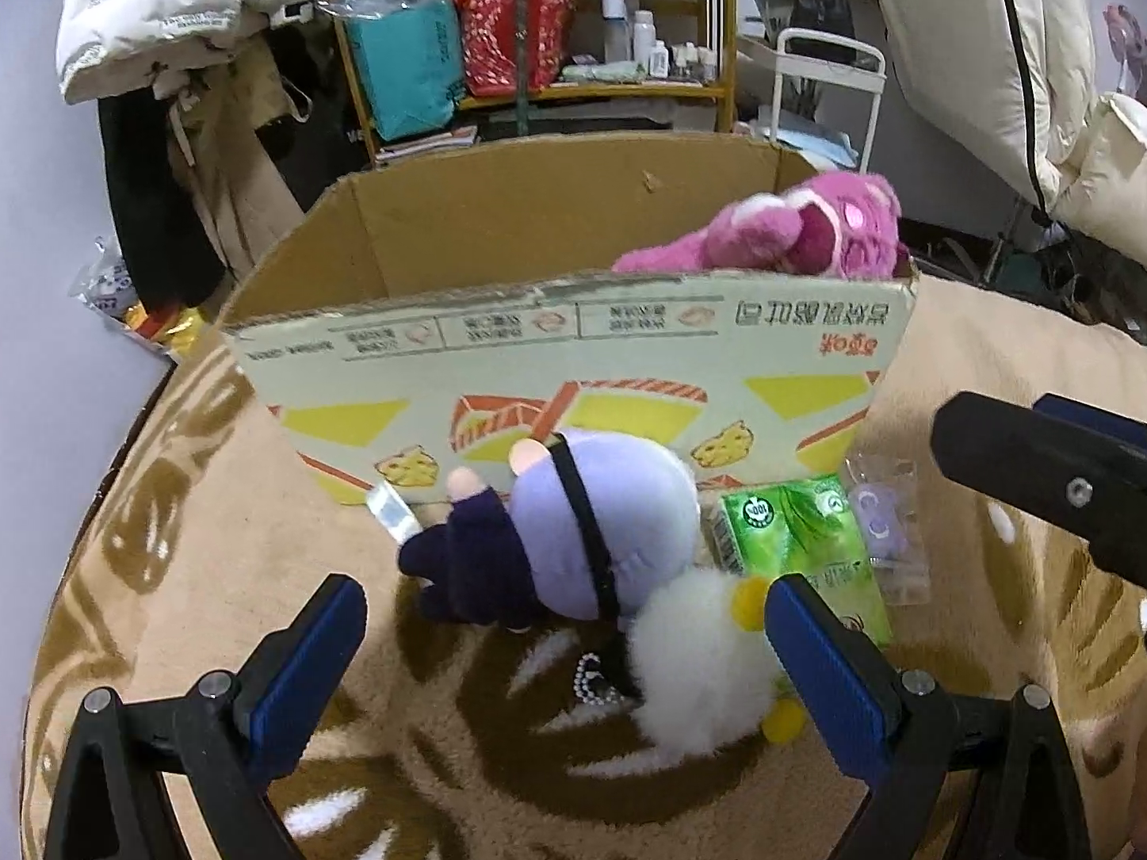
Query: Determine the physical width of the lavender plush doll near (x=602, y=517). Use meters.
Result: I'd put it at 0.056 m.
Query: Checking: how far is the lavender plush doll near (x=602, y=517) from my camera right now in meters?
Result: It's roughly 0.147 m from the lens.
Query: Estimate how far from the lens the cardboard box near (x=421, y=328) is. Use meters.
Result: The camera is 0.136 m from the cardboard box near (x=421, y=328).
Query: How far from the camera would you say the white fluffy plush doll near (x=707, y=671) is in meters?
Result: The camera is 0.127 m from the white fluffy plush doll near (x=707, y=671).
Query: What distance separates the green tissue pack near (x=795, y=525) from the camera in meters?
Result: 0.161 m from the camera.
